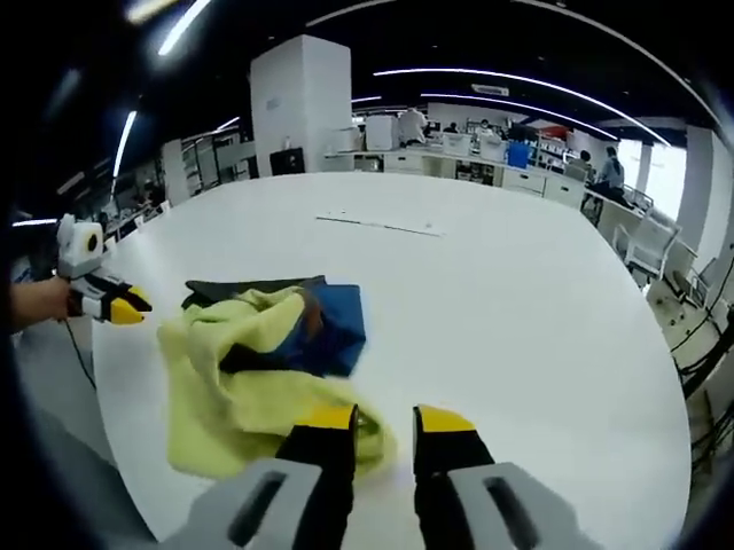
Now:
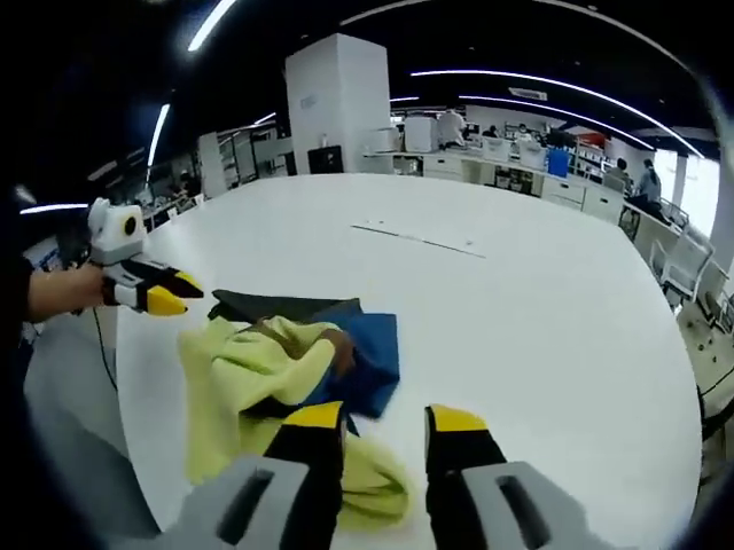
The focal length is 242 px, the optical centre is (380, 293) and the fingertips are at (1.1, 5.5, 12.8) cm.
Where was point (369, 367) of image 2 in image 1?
[336, 328]
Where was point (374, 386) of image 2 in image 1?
[340, 345]
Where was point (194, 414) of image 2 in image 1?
[174, 393]
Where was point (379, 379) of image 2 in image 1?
[344, 339]
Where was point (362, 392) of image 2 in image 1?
[331, 351]
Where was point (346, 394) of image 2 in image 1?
[317, 353]
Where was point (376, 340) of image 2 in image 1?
[341, 307]
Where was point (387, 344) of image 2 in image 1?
[351, 309]
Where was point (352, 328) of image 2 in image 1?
[318, 296]
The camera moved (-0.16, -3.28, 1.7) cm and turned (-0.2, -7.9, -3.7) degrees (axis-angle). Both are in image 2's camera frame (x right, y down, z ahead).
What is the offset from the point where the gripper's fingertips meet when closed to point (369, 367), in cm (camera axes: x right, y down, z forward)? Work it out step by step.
In image 1: (336, 328)
Lens distortion: small
Corrected for the turn = (336, 328) rotated by (0.2, 7.9, 3.7) degrees = (368, 325)
Parallax in y = 325 - 367 = -42 px
Pixels from centre = 325 - 293 = 32 px
Depth = (focal length * move down - pixels from centre * move ahead) / parallax = (242 * (-3.28) - 32 * 1.7) / (-42) = (-793.76 - 54.4) / (-42) = -848.16 / (-42) = 20.2 cm
Right of the camera ~ -0.9 cm
Down from the camera ~ 6.4 cm
From the fingertips = (right, down, depth) - fingertips = (-0.9, 6.4, 20.2) - (1.1, 5.5, 12.8) = (-2.0, 0.9, 7.4) cm
Would closing now pinch that exact spot? no
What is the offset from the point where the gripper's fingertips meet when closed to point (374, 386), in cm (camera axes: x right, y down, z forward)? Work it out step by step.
In image 1: (340, 345)
Lens distortion: too large to triangulate
Depth by eye ~ 19.8 cm
Right of the camera ~ -0.5 cm
Down from the camera ~ 8.1 cm
From the fingertips = (right, down, depth) - fingertips = (-0.5, 8.1, 19.8) - (1.1, 5.5, 12.8) = (-1.6, 2.6, 7.0) cm
Would closing now pinch that exact spot? no
